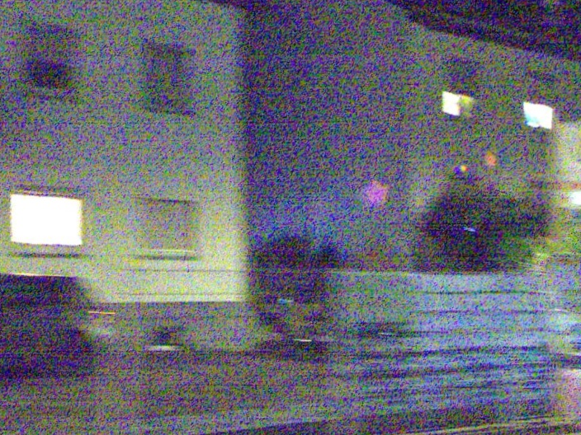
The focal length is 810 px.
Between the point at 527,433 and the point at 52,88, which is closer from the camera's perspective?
the point at 527,433

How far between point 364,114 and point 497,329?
41.5ft

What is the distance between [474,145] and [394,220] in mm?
3131

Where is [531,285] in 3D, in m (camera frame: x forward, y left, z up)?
(10.39, -2.73, -0.79)

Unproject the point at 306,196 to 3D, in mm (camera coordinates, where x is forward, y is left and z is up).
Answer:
(23566, -363, 566)

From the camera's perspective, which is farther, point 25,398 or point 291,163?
point 291,163

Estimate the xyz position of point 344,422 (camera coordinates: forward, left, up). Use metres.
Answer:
(8.29, -0.51, -1.96)

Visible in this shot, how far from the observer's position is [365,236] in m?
21.8

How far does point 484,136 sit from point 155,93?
9.99 meters

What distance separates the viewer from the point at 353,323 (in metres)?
8.48

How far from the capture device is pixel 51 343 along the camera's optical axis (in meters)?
11.0

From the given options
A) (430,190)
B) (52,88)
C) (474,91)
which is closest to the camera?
(52,88)

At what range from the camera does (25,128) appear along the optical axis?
14354 mm

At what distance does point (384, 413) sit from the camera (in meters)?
8.75

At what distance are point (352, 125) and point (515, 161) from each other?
4599 mm

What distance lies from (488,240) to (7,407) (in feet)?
45.7

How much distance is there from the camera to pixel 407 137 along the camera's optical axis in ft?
68.8

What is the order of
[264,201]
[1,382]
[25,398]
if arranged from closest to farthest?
[25,398] < [1,382] < [264,201]

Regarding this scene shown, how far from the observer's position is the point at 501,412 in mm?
9658

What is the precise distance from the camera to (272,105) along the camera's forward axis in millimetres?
24840

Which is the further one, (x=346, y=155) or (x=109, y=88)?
(x=346, y=155)

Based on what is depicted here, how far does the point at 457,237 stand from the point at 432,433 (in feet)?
39.8

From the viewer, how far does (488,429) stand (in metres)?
8.71
